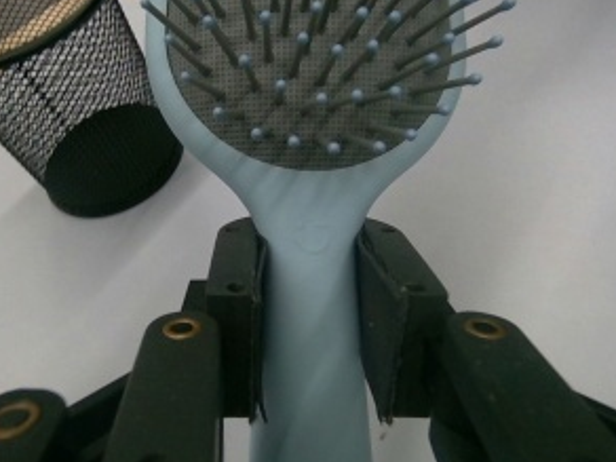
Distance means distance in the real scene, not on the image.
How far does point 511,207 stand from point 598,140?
0.182 ft

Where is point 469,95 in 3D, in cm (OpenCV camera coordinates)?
(8.3, -7.0, 24.7)

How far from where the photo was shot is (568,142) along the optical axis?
0.727ft

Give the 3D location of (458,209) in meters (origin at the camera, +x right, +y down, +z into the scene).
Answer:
(0.065, -0.009, 0.208)

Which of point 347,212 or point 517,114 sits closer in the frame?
point 347,212

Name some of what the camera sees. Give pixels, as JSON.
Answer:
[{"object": "mesh cup", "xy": [39, 93]}]

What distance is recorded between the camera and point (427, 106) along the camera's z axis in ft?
0.281

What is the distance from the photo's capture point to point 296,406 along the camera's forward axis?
0.275ft

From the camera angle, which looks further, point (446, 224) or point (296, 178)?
point (446, 224)

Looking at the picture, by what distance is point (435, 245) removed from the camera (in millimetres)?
199

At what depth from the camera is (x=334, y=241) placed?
0.090 metres

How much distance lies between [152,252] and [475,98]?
181 millimetres

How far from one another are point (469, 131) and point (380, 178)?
16.1 cm

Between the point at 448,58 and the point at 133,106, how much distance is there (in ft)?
0.535

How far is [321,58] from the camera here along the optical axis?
83 mm

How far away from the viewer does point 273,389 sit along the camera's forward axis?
8.6 cm

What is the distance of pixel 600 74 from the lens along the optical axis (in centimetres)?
24.3

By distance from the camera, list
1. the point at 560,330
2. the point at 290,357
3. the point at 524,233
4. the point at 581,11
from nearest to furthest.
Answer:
the point at 290,357
the point at 560,330
the point at 524,233
the point at 581,11
